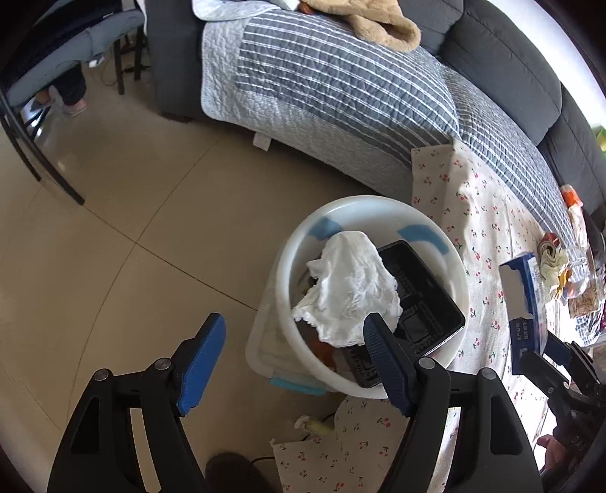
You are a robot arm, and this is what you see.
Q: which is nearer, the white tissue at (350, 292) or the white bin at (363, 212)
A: I'd say the white tissue.
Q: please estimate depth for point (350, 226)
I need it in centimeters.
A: Approximately 24.4 cm.
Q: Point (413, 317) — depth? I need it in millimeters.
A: I'd estimate 177 mm.
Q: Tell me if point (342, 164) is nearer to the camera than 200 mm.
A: no
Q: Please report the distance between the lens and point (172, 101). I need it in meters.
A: Estimated at 0.487 m.
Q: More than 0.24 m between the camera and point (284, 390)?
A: yes
